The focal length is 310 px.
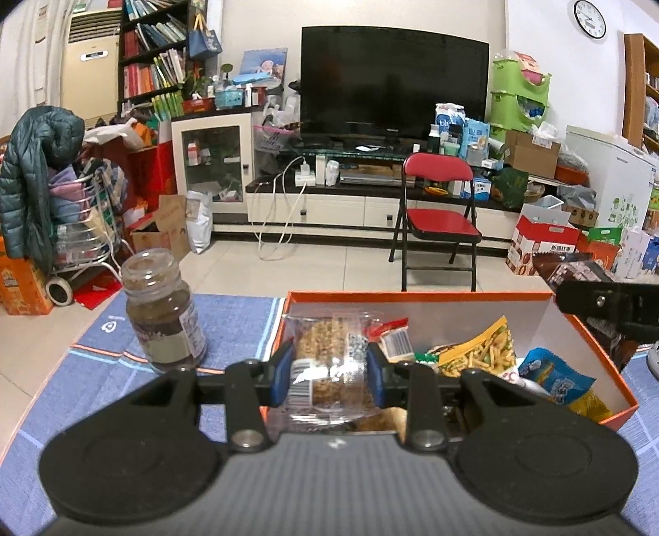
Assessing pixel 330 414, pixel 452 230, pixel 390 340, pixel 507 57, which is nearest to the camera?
pixel 330 414

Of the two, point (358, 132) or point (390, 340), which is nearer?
point (390, 340)

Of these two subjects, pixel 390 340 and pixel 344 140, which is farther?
pixel 344 140

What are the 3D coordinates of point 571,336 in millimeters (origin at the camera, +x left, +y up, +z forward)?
(-237, -64, 243)

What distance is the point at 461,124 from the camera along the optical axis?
133.0 centimetres

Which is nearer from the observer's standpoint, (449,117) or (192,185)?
(449,117)

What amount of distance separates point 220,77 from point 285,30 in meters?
0.530

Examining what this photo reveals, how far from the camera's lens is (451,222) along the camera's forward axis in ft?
3.793

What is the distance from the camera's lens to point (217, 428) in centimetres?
24.9

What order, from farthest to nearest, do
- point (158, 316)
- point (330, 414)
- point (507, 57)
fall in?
point (507, 57)
point (158, 316)
point (330, 414)

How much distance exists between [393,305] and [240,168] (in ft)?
4.837

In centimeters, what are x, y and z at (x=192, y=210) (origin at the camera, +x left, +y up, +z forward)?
(72.7, 30.9, 137.1)

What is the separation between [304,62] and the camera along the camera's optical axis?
53.53 inches

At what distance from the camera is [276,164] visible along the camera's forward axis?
4.928ft

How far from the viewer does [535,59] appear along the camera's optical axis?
1371 millimetres

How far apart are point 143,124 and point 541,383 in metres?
1.876

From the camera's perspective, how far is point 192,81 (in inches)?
54.99

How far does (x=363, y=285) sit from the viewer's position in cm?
124.7

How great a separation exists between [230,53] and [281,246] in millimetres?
1424

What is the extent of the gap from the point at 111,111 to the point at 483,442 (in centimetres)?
241.8

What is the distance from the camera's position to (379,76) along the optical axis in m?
1.375

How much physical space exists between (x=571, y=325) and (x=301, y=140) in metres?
1.547

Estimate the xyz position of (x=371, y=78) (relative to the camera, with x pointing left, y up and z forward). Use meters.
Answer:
(-0.167, 1.032, 1.384)
